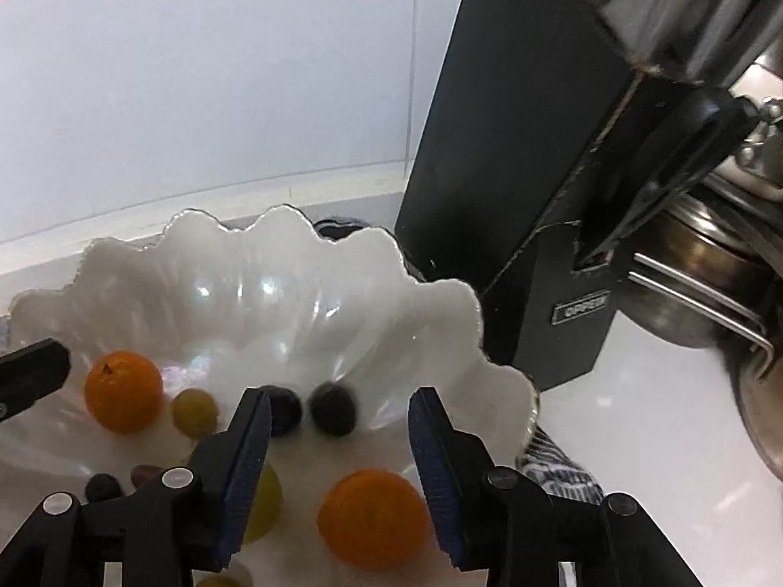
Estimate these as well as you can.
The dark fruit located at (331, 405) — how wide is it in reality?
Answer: Something like 2.4 cm.
